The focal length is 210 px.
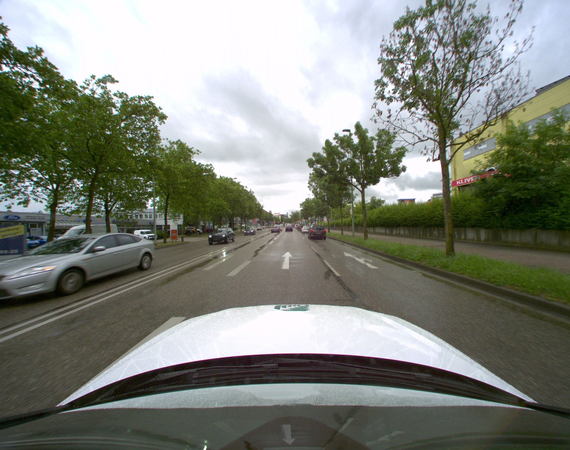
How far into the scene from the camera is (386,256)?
10.4 metres

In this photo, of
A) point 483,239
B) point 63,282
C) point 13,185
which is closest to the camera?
point 63,282

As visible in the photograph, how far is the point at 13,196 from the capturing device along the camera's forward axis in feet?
57.2

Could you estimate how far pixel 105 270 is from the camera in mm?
6242

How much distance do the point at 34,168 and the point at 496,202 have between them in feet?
105

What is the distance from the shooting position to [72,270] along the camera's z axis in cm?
544

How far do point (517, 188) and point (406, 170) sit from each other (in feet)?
22.0

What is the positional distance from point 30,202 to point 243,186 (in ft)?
130

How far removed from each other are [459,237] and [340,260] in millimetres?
10703

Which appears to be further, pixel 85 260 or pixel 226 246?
pixel 226 246

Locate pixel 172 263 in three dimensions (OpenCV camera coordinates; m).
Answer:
(-5.12, 1.73, 9.39)

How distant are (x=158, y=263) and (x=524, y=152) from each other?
1696 centimetres

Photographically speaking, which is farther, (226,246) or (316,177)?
(316,177)

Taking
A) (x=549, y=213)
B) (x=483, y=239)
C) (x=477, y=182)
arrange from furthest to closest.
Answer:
(x=483, y=239) → (x=477, y=182) → (x=549, y=213)

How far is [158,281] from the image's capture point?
20.3ft

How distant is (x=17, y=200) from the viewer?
1782 cm

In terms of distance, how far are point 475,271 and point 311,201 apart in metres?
44.4

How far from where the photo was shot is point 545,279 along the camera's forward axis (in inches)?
173

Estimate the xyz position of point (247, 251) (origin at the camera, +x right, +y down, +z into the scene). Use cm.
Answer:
(-255, 166, 1296)

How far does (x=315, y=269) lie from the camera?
7.54 meters

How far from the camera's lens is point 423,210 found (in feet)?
57.7

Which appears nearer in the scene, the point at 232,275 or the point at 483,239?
the point at 232,275

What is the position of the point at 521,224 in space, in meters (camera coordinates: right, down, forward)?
(11.31, 0.02, 10.37)
